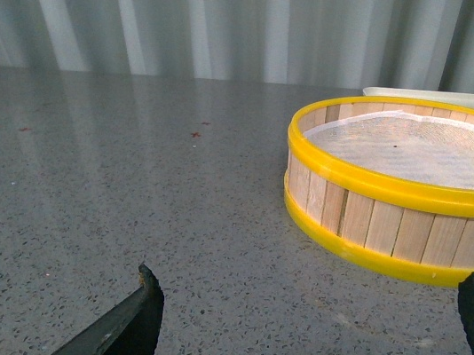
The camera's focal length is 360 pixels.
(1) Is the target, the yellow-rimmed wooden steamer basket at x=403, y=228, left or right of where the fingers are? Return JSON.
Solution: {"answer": "right"}
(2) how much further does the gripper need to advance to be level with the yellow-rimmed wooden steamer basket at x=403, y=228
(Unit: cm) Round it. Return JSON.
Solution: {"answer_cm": 10}
